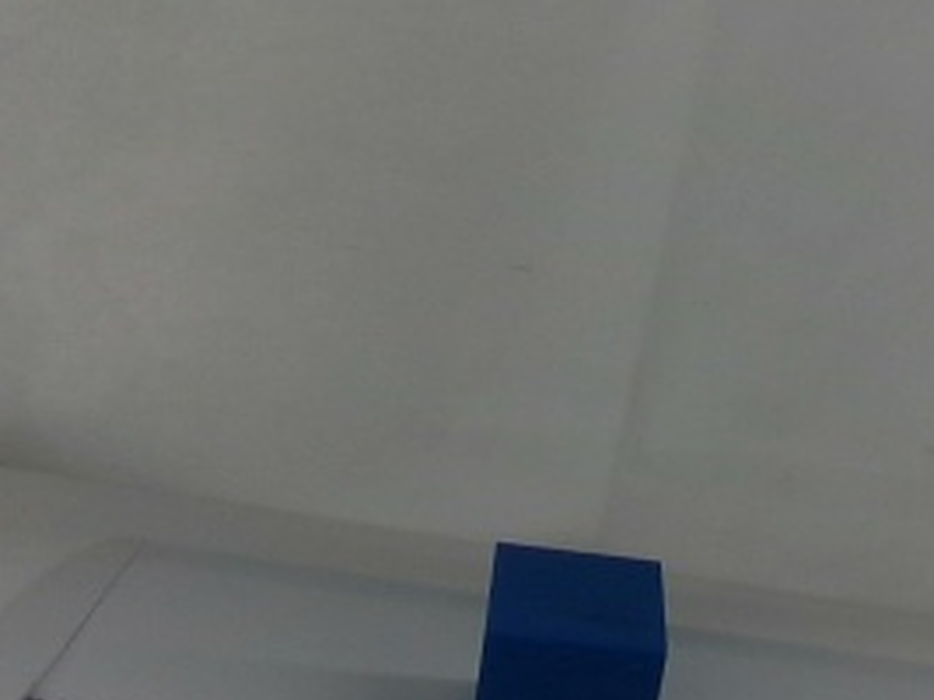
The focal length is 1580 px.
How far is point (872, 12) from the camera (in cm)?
47.7
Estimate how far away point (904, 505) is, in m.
0.555
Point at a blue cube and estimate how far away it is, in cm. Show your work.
Location: (564, 659)
Edge pixels: (479, 660), (660, 684)
Span in pixels = √((660 - 479)² + (684 - 660)²) = 183 px
Physical span ≈ 4.7 cm
Depth = focal length × physical span / span in pixels = 1580 × 4.7 / 183 = 40.6 cm
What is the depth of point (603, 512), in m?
0.560
